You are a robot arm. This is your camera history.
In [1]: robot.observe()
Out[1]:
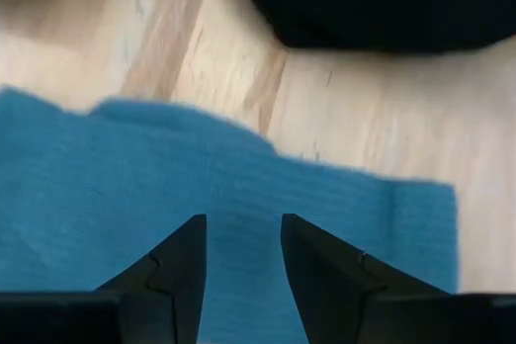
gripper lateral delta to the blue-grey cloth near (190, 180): 0.020 metres to the left
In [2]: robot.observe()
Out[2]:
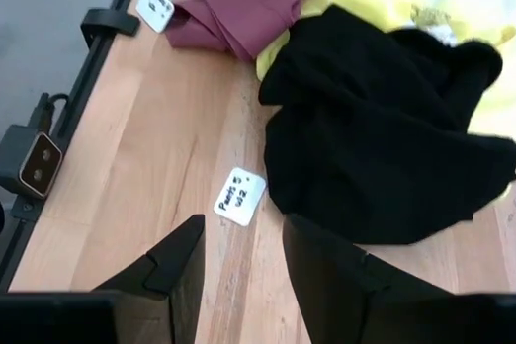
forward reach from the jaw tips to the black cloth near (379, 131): 0.129 metres
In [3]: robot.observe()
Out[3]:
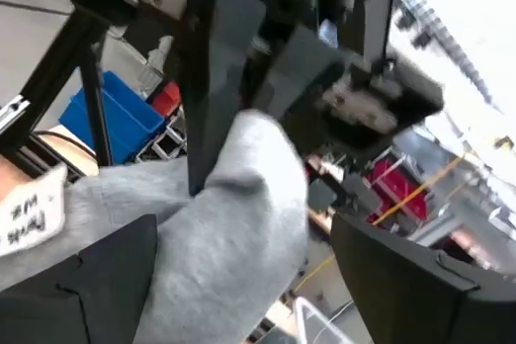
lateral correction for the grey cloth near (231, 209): 0.005 metres to the left
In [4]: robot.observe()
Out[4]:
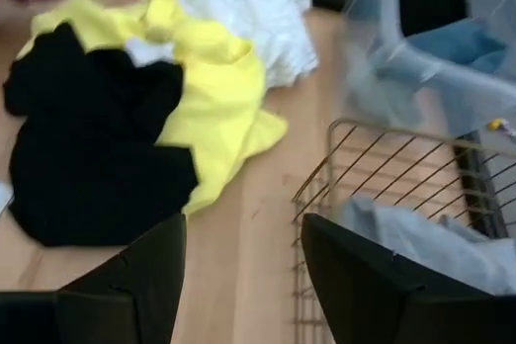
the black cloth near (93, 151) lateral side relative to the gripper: left
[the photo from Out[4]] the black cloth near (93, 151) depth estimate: 0.250 metres
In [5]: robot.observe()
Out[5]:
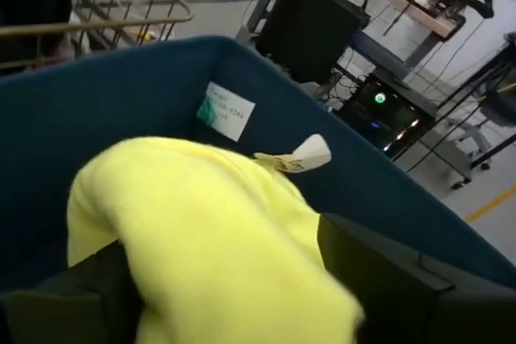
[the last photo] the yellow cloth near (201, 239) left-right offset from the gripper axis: 0.013 metres to the left
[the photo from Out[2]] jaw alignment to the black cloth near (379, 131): 0.109 metres to the right, then 0.003 metres up
